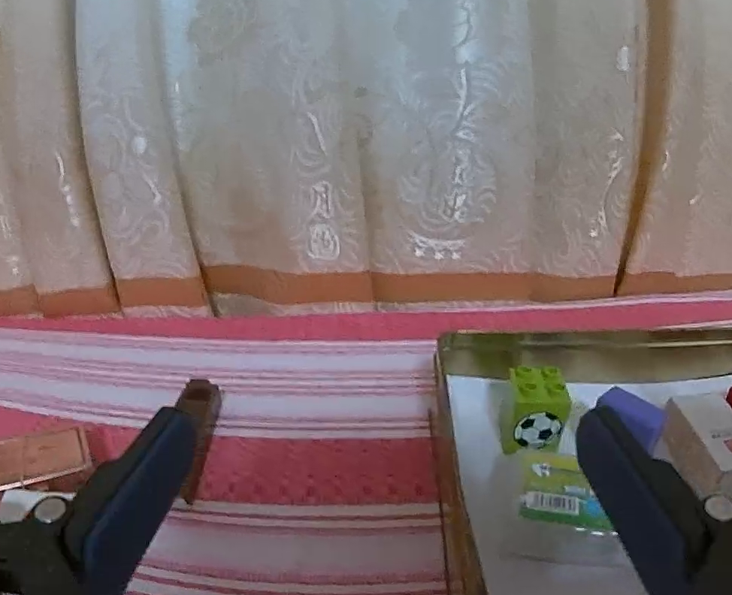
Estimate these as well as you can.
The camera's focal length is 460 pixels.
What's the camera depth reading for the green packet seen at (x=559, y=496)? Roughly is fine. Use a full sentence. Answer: Seen from the camera, the green packet seen at (x=559, y=496) lies at a depth of 7 inches.
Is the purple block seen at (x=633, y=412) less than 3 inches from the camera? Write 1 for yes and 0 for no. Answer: 0
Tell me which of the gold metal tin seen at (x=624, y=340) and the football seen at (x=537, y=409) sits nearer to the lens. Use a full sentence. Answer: Between the football seen at (x=537, y=409) and the gold metal tin seen at (x=624, y=340), the nearer to the camera turns out to be the football.
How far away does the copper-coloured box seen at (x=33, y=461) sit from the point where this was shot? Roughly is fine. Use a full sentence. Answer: In this image, the depth of the copper-coloured box seen at (x=33, y=461) is roughly 8 inches.
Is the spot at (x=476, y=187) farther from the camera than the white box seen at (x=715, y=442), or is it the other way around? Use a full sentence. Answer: Out of the spot at (x=476, y=187) and the white box seen at (x=715, y=442), the one further from the camera is the spot at (x=476, y=187).
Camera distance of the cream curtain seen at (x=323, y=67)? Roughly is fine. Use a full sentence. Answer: The cream curtain seen at (x=323, y=67) has a depth from the camera of 13 inches.
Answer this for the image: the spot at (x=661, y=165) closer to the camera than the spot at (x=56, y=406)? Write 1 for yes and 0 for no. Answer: 0
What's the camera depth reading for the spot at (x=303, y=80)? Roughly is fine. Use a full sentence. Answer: The estimated depth of the spot at (x=303, y=80) from the camera is 13 inches.
